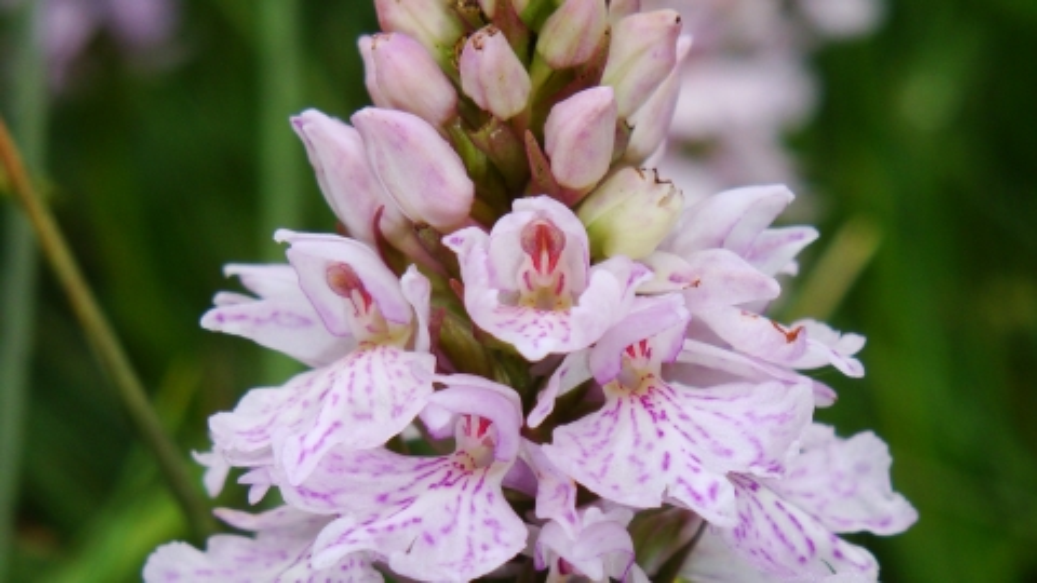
> I want to know how far the individual orchid floret seen at [675, 424] is from the camera.
A) 0.05 m
B) 0.11 m
B
